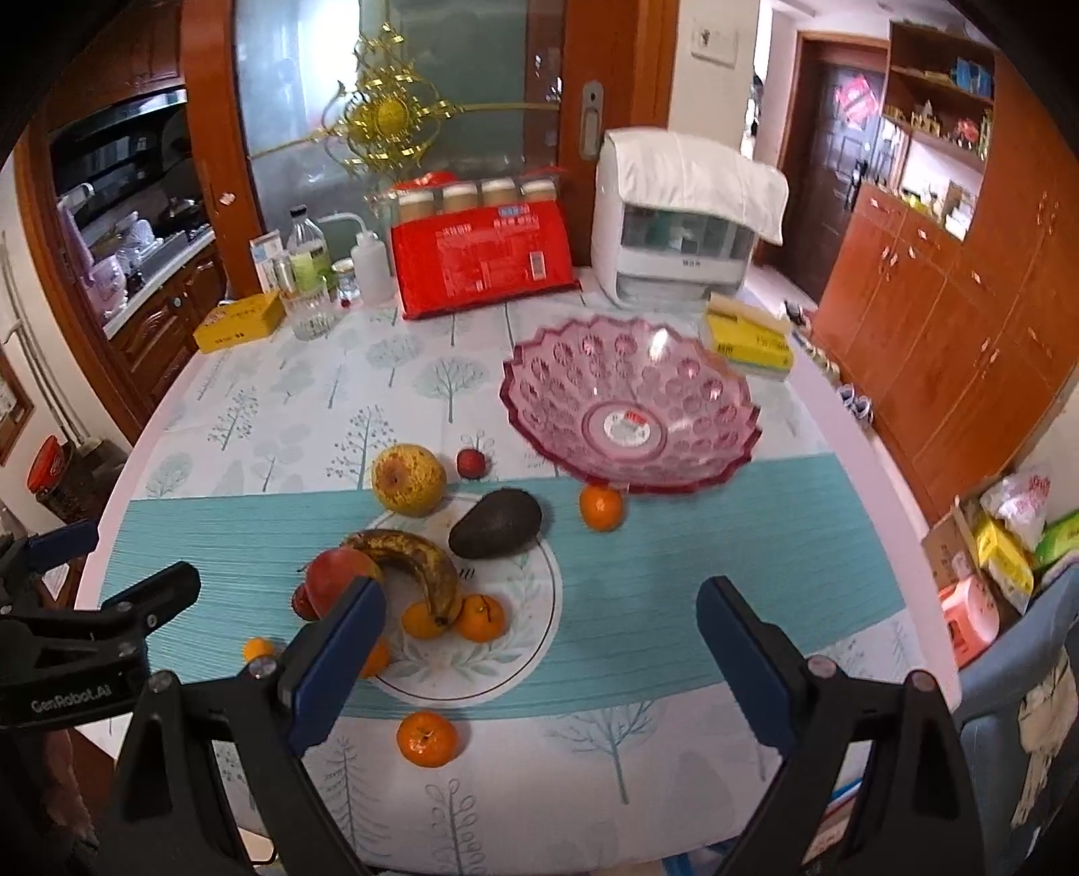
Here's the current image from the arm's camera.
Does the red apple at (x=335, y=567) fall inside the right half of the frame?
no
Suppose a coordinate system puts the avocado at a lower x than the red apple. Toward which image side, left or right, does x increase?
left
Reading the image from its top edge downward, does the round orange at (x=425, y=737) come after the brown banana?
yes
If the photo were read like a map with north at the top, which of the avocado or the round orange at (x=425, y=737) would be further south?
the round orange
